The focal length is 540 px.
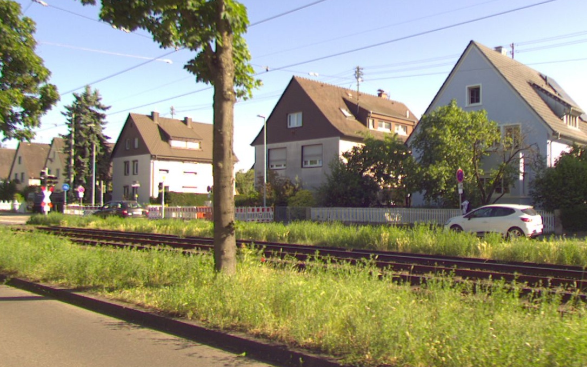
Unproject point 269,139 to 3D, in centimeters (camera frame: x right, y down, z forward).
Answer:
(-188, -362, 4614)

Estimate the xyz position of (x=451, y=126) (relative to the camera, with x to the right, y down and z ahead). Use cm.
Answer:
(845, -296, 2800)

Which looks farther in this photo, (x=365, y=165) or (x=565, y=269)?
(x=365, y=165)

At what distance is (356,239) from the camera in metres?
17.1

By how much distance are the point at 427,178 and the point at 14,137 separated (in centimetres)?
1859

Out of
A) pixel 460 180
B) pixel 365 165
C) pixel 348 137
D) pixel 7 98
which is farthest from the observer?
pixel 348 137

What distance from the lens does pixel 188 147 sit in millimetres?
65157

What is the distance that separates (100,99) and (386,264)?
58.6 meters

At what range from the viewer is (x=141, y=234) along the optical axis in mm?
25814

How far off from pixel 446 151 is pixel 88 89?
49.5 meters

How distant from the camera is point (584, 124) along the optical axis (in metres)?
36.2

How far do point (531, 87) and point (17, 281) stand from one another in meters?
31.7

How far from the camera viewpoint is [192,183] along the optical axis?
6439 cm

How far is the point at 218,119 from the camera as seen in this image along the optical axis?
8131 mm

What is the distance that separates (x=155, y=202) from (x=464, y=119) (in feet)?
131

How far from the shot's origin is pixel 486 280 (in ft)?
33.4

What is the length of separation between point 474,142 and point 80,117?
51.5 metres

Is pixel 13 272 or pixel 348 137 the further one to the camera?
pixel 348 137

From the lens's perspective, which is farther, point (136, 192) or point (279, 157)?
point (136, 192)

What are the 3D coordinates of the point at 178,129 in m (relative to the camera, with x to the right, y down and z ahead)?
(-13.67, -6.33, 67.37)

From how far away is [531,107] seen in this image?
1161 inches

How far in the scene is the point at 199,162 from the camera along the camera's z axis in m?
64.5

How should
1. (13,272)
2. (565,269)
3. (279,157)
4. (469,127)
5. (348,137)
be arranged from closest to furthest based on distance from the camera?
(13,272), (565,269), (469,127), (348,137), (279,157)
